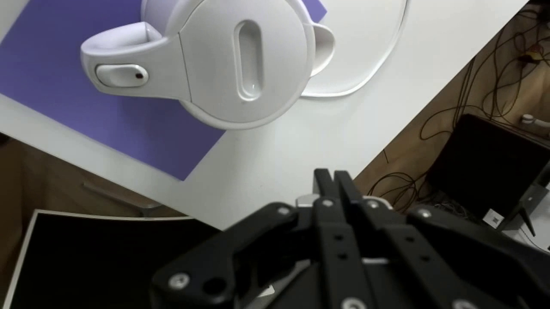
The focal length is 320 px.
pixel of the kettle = [275, 64]
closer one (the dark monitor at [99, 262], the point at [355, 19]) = point at [355, 19]
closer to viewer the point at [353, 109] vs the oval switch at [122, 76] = oval switch at [122, 76]
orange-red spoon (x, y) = no orange-red spoon visible
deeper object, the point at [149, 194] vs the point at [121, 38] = point at [149, 194]
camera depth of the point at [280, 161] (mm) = 538
